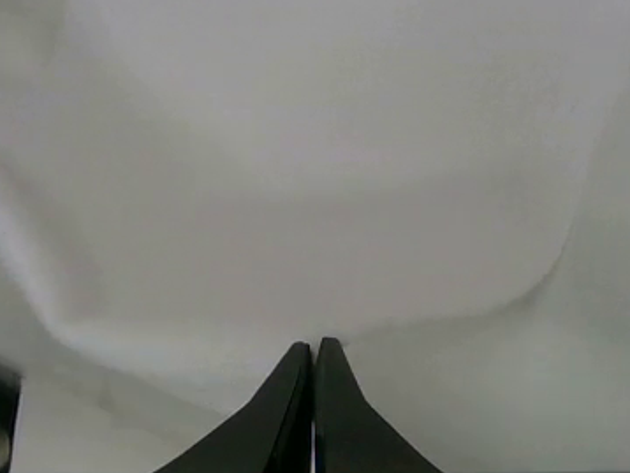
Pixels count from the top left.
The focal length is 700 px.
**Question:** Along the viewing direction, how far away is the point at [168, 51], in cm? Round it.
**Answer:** The point at [168, 51] sits about 39 cm away.

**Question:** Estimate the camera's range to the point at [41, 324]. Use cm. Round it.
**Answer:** It's about 43 cm away.

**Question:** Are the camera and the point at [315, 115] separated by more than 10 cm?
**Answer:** yes

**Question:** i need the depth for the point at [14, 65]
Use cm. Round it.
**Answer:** I'd say 46 cm.

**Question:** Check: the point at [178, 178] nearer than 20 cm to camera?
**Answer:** no

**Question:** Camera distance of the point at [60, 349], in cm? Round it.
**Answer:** 42 cm.

